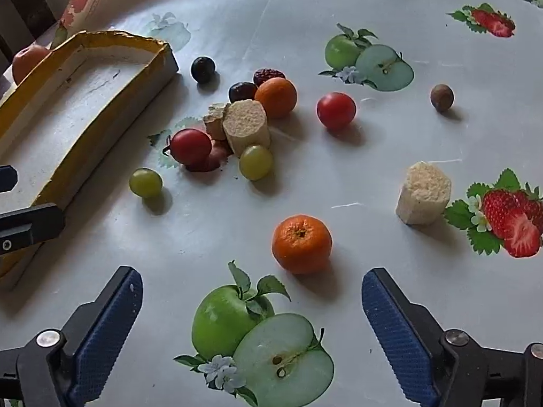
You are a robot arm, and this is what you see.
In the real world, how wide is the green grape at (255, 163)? 1.0 inches.
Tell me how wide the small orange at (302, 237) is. 1.4 inches.
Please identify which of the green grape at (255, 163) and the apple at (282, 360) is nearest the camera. The apple.
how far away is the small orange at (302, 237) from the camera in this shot 7.2 inches.
